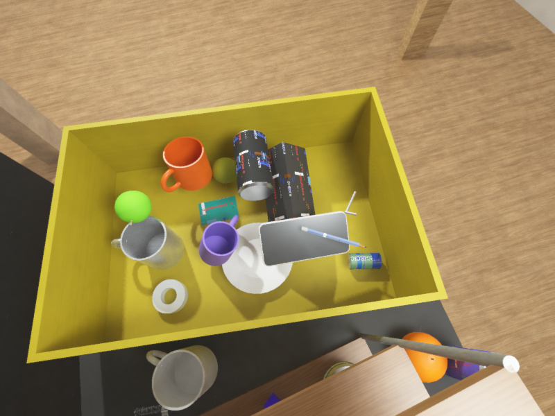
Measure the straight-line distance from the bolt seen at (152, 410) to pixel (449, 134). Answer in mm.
1796
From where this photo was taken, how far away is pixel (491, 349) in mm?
1226
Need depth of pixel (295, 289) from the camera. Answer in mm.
590
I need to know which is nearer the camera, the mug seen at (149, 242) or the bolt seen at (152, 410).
bolt
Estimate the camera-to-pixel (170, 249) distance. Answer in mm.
554
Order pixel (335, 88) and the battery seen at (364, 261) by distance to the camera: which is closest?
battery seen at (364, 261)
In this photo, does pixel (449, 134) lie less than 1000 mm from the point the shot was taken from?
no
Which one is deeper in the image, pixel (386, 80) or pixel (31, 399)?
pixel (386, 80)
